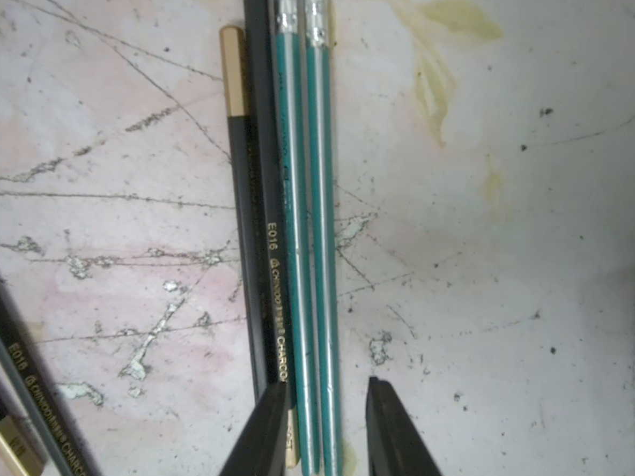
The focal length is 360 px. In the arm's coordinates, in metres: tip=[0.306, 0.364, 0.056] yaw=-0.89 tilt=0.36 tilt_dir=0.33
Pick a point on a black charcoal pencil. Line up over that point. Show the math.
Black charcoal pencil: pixel (258, 106)
Where the gripper would land: (313, 337)
Gap right in the picture ≈ -0.018 m
Gap up in the picture ≈ 0.075 m
Picture right, in the arm's axes = (cos(yaw), sin(yaw)) = (cos(-0.89), sin(-0.89)) = (0.629, -0.777)
Picture up, in the arm's axes = (-sin(yaw), cos(yaw)) = (0.777, 0.629)
Move = gap right · picture right + gap up · picture up = -0.018 · (0.629, -0.777) + 0.075 · (0.777, 0.629) = (0.047, 0.061) m
Target = tip + move = (0.306, 0.364) + (0.047, 0.061) = (0.353, 0.425) m
Distance to move = √(0.047² + 0.061²) = 0.077 m
Already lined up (within 0.02 m)? 0.077 ≥ 0.02, so no
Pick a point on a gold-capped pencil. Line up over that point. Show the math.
Gold-capped pencil: pixel (235, 150)
Where the gripper would land: (313, 337)
Gap right in the picture ≈ -0.026 m
Gap up in the picture ≈ 0.062 m
Picture right, in the arm's axes = (cos(yaw), sin(yaw)) = (cos(-0.89), sin(-0.89)) = (0.629, -0.777)
Picture up, in the arm's axes = (-sin(yaw), cos(yaw)) = (0.777, 0.629)
Move = gap right · picture right + gap up · picture up = -0.026 · (0.629, -0.777) + 0.062 · (0.777, 0.629) = (0.032, 0.059) m
Target = tip + move = (0.306, 0.364) + (0.032, 0.059) = (0.338, 0.423) m
Distance to move = √(0.032² + 0.059²) = 0.067 m
Already lined up (within 0.02 m)? 0.067 ≥ 0.02, so no
